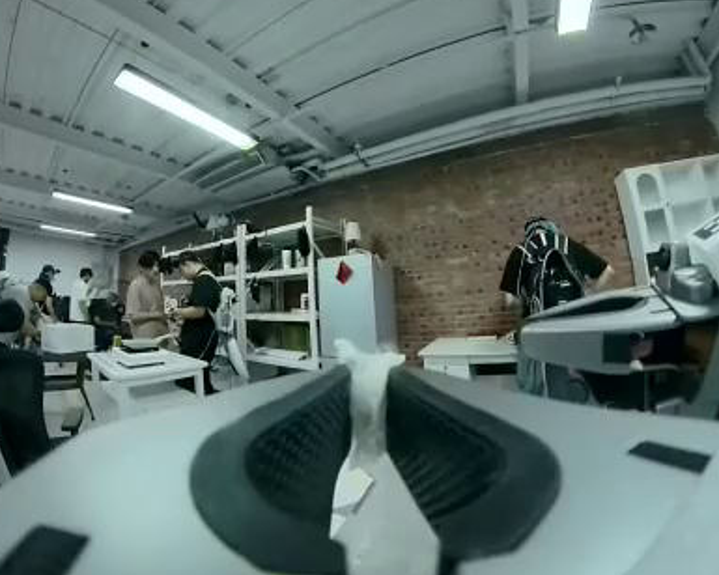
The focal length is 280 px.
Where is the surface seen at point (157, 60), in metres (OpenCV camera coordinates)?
(-1.523, -1.587, 1.382)

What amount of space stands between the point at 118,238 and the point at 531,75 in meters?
7.622

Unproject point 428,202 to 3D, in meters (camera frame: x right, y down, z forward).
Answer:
(0.675, -0.810, 2.594)

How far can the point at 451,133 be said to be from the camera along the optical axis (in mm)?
2106

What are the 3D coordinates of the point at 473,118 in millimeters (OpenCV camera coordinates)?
(954, -1360, 1947)

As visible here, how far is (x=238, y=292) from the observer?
290.5 centimetres

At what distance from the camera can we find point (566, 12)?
825 millimetres

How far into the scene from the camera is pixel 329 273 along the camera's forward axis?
2.396 m

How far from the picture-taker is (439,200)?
2543 mm

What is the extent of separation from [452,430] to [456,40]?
7.643 ft

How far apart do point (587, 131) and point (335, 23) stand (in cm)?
232.9

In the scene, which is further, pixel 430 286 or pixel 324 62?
pixel 430 286

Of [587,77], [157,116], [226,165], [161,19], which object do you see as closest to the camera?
[161,19]

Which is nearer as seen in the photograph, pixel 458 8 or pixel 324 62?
pixel 458 8

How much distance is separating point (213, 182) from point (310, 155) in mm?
1331

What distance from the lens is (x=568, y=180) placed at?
1987 mm

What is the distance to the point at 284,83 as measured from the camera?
186.1cm

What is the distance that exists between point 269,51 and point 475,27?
1474mm

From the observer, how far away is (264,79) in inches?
70.21

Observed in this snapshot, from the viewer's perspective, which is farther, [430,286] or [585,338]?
[430,286]

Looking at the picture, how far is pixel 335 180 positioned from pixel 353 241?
3.168 ft

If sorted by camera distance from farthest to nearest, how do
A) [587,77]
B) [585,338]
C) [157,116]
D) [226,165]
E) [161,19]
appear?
[226,165], [157,116], [587,77], [161,19], [585,338]

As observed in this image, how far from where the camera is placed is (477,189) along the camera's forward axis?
237.4 cm
